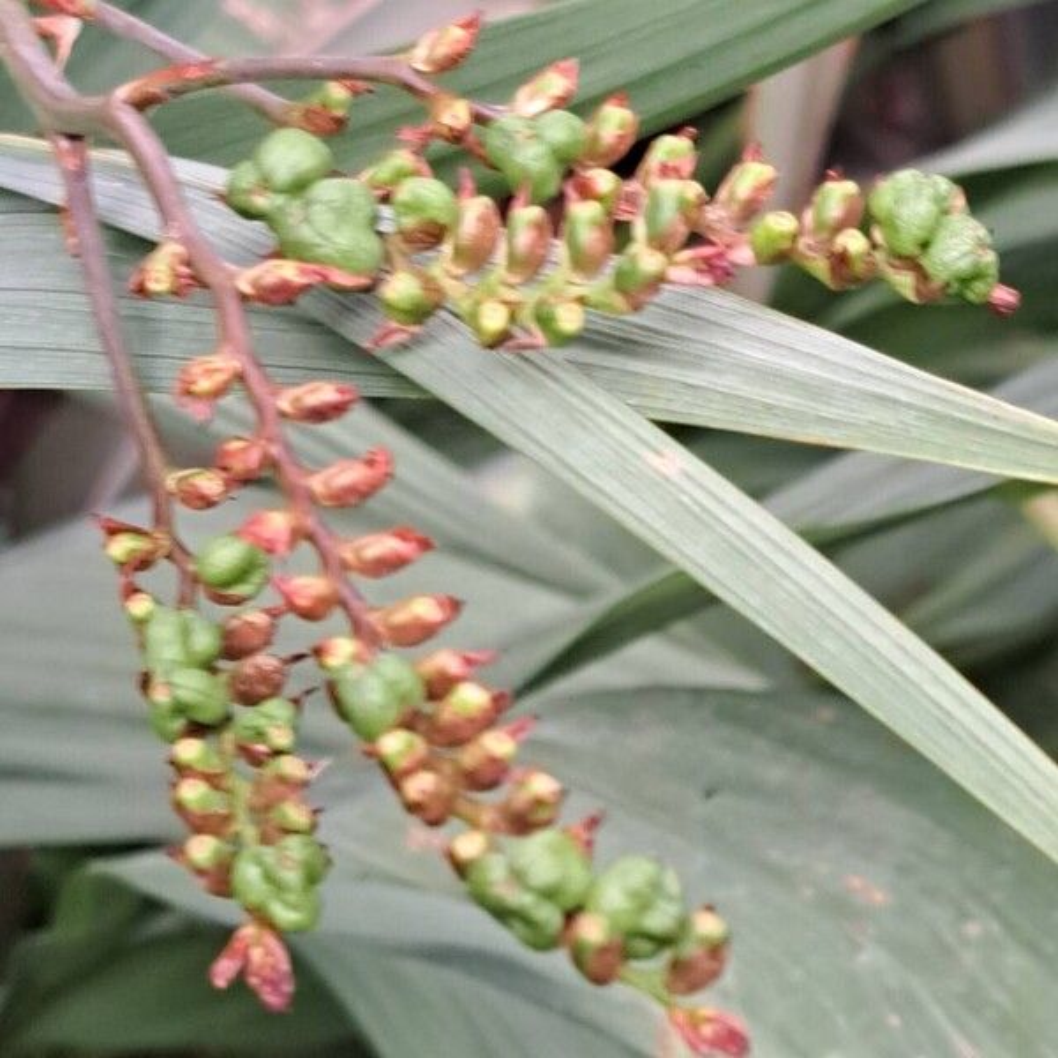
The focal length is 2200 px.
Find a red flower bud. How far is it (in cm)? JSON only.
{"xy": [295, 281], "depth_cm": 16.8}
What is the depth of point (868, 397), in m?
0.182
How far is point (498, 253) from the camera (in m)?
0.175
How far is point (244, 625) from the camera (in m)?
0.170
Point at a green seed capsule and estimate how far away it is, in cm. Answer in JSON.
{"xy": [330, 226], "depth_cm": 16.7}
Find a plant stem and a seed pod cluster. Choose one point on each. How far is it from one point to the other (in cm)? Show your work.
Plant stem: at (119, 344), depth ≈ 17.7 cm
Seed pod cluster: at (893, 240), depth ≈ 17.5 cm
Difference across the image ≈ 6.3 cm
Depth difference = 17.7 - 17.5 = 0.2 cm
Straight-line distance = √(difference across the image² + depth difference²) = √(6.3² + 0.2²) = 6.3 cm
